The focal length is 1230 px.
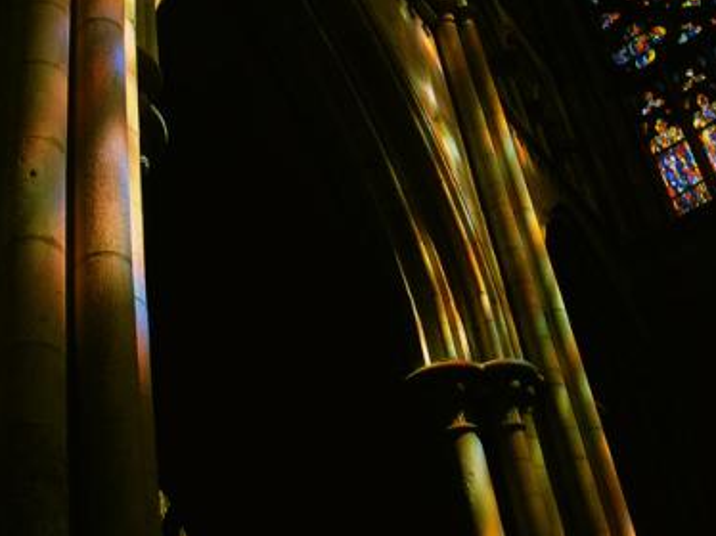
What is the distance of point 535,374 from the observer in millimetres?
5733

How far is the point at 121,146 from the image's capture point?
9.94 feet

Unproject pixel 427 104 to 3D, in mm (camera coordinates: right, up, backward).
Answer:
(376, 882, -6599)

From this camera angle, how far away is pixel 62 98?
2.99 meters

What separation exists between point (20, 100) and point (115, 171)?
276 mm

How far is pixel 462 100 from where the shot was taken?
7155 mm

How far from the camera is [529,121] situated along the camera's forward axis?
31.4ft

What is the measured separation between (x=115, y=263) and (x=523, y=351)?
3626 mm

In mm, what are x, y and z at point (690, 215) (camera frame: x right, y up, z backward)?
(2871, 449, -10493)

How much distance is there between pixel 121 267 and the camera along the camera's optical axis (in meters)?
2.82

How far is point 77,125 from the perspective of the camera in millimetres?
3042

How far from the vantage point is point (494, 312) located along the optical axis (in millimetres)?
6028

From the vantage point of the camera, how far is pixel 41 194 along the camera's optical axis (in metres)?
2.79

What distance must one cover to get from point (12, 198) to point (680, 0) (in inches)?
397

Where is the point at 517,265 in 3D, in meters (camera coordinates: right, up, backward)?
(0.84, 0.02, -6.46)

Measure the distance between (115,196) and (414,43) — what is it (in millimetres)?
4400
